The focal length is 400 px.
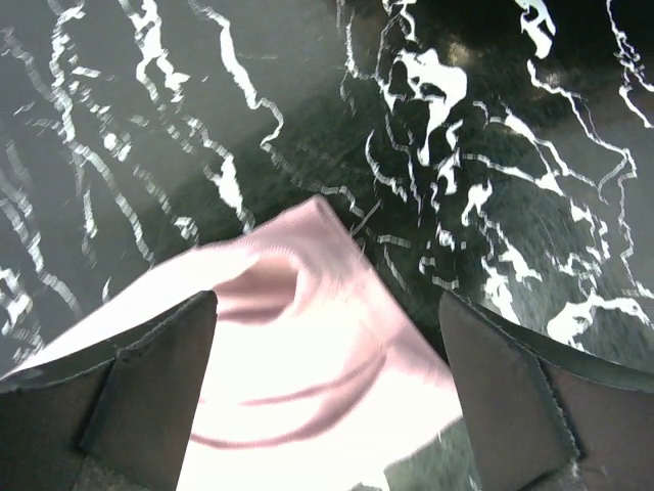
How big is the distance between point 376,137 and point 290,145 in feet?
0.156

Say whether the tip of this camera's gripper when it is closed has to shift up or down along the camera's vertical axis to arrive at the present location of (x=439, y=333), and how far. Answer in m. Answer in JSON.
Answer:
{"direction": "down", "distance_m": 0.026}

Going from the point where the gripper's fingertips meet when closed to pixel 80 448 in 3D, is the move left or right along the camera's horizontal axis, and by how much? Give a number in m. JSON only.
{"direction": "left", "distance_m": 0.042}

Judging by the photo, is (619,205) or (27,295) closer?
(619,205)

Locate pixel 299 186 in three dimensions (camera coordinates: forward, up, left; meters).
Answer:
(0.223, 0.035, 0.017)

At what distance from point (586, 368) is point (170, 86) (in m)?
0.244

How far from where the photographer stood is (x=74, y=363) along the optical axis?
0.271ft

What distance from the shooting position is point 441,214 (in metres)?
0.208

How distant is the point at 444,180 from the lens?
206 mm

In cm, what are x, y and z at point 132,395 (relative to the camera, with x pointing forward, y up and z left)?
(8.8, -3.2, 4.4)

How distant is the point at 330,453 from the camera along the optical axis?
224 millimetres

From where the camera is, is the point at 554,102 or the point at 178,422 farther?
the point at 554,102

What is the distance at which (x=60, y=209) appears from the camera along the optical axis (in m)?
0.257

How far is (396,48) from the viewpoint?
20.5 cm

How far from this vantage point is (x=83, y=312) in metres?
0.261

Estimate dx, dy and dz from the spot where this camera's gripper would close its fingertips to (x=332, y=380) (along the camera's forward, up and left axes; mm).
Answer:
(71, -52, -3)

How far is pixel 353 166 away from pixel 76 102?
0.181 m

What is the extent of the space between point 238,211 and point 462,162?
0.126m

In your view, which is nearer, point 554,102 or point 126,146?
point 554,102

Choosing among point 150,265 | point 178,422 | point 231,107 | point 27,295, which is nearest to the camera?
point 178,422

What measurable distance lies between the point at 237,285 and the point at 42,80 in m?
0.186

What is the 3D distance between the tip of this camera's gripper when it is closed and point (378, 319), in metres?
0.075

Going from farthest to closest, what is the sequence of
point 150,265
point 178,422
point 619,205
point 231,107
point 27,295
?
point 27,295
point 150,265
point 231,107
point 619,205
point 178,422

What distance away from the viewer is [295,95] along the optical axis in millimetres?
219

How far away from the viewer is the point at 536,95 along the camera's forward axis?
0.636ft

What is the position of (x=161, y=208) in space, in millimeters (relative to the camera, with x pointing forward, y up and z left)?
(242, 25, 103)

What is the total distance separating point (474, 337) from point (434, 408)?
11.0cm
